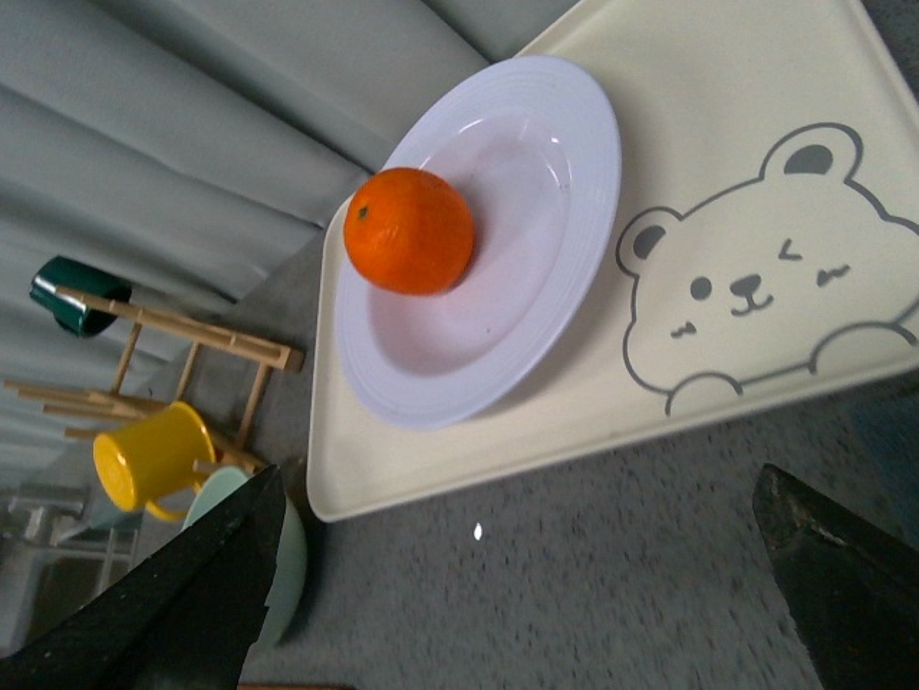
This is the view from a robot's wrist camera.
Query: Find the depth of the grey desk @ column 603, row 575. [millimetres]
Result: 237
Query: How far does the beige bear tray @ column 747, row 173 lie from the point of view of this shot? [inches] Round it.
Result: 9
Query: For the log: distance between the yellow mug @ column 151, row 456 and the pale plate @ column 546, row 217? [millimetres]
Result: 374
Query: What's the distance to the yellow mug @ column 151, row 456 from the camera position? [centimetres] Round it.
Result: 47
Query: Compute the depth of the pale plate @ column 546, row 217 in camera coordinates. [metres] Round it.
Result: 0.32
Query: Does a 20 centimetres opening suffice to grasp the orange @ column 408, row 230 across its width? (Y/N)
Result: Y
